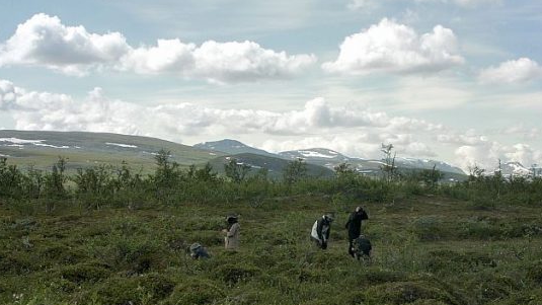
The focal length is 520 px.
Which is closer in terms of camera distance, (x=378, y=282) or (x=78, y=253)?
(x=378, y=282)

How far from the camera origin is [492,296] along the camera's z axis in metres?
13.9

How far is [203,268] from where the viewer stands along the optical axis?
16.9m

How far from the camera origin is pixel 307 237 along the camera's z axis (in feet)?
84.5

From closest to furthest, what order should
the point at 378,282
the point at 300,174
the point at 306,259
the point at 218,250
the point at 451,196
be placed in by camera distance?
the point at 378,282
the point at 306,259
the point at 218,250
the point at 451,196
the point at 300,174

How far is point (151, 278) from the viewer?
14256 mm

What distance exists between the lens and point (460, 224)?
3085 cm

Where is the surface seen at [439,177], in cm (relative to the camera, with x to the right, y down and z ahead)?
(2222, 341, 6767)

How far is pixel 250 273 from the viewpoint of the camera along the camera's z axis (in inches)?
630

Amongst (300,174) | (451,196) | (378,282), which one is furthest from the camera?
(300,174)

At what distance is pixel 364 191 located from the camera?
183 feet

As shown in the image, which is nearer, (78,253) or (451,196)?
(78,253)

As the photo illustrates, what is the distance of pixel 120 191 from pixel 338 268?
3705cm

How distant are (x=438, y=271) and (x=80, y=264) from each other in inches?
464

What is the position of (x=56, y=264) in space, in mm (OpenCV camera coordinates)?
(-7089, 3776, 17684)

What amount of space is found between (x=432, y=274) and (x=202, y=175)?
41884 millimetres

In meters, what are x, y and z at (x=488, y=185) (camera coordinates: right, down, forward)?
(27.31, 4.24, 63.82)

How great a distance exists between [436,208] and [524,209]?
8362 millimetres

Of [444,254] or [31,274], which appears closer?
[31,274]

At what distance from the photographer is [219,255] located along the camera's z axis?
60.0 ft

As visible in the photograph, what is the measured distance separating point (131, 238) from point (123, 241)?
1032 millimetres

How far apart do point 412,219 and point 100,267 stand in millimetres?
24445

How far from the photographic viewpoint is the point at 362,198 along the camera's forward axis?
54578 mm
